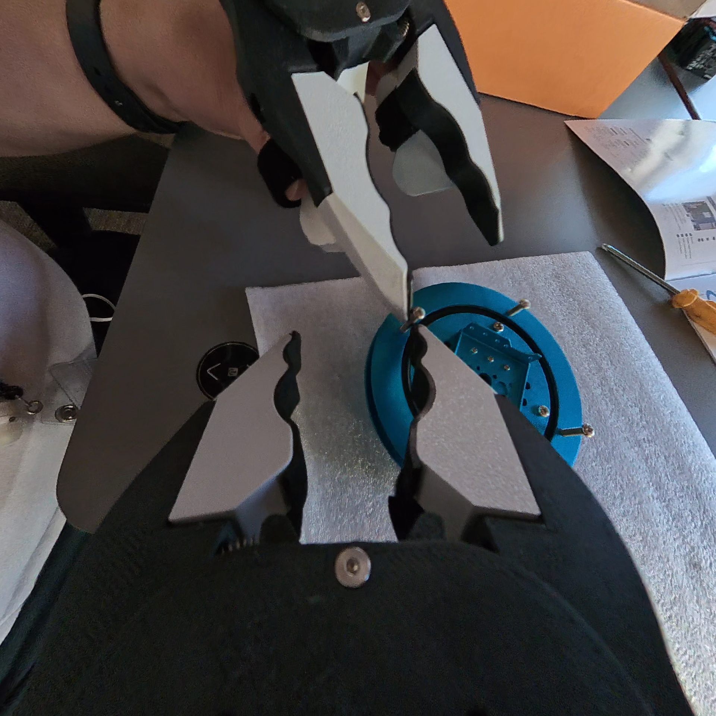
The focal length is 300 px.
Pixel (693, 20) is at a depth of 0.449 m.
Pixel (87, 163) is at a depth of 0.276 m.
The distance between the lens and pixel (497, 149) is 0.285 m.
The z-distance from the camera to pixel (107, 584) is 0.052 m.
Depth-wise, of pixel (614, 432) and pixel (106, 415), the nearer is pixel (106, 415).
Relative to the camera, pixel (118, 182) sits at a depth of 0.283 m.
